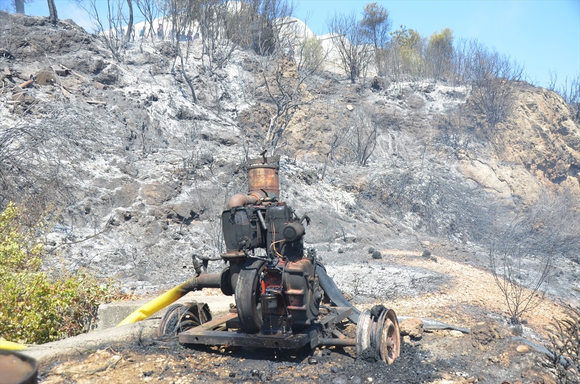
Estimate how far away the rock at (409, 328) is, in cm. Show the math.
Endpoints: (399, 328), (422, 328)
Actual span ≈ 26.7 cm
Apparent span = 422 − 399 = 23 px
Focal length ≈ 470 px
Depth = focal length × actual span / apparent span = 470 × 26.7 / 23 = 545.6 cm
